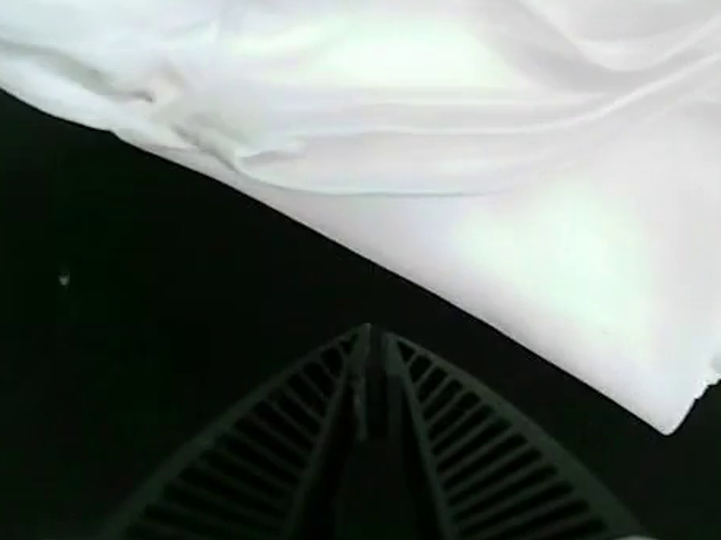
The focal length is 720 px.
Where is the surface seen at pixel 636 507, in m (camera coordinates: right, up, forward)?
(0.083, -0.072, 0.217)

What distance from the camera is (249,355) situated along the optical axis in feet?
0.664

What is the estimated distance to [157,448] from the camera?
0.227m

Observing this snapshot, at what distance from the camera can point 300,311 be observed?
0.192 m

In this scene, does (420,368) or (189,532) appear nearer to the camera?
(189,532)

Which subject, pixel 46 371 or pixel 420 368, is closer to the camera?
pixel 420 368

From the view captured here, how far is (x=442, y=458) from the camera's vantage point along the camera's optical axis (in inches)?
3.89

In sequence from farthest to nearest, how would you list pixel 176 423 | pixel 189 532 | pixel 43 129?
pixel 176 423
pixel 43 129
pixel 189 532

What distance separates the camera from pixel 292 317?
0.193 metres

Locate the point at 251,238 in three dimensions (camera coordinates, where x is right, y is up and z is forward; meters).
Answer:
(-0.027, 0.008, 0.181)

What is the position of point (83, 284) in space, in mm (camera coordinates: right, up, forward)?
(-73, -4, 196)

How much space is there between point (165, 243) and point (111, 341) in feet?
0.127

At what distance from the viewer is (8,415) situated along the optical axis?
22.8 centimetres

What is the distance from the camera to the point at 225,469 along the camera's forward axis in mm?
97

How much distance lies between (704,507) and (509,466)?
5.93 inches

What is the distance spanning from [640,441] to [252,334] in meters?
0.113

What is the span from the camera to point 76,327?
0.671 feet

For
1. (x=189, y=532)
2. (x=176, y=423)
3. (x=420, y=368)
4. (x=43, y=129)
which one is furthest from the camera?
(x=176, y=423)

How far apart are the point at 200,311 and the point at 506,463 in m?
0.119

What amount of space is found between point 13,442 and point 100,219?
0.093 m

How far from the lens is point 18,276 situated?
0.198 meters

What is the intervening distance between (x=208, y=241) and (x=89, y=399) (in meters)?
0.071

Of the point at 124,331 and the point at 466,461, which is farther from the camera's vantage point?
the point at 124,331
